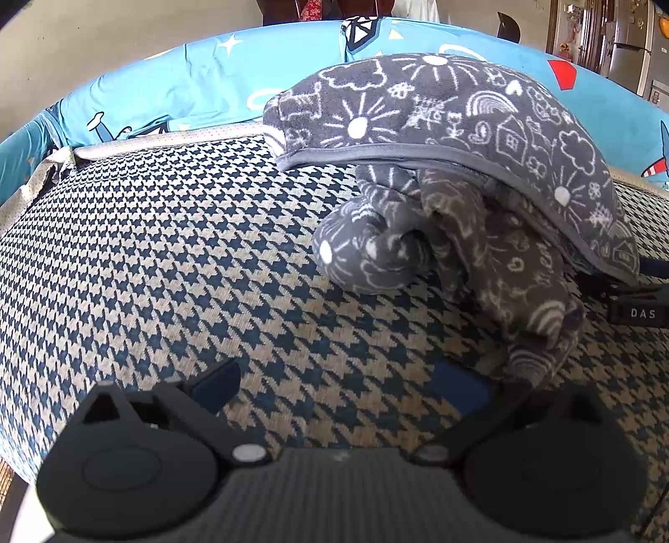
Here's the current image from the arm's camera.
**Question:** I'd like the distance from the camera to the spot at (217, 50). Use cm.
**Answer:** 36.3 centimeters

**Question:** From where the camera is, is the spot at (327, 414) the more distant one compared to the spot at (191, 277)?
**Answer:** Nope

**Question:** Depth estimate for the spot at (233, 194), please. Use cm.
**Answer:** 31.2 centimeters

**Question:** Say how far the spot at (468, 211) is from the spot at (217, 50). Use cm.
**Answer:** 48.3 centimeters

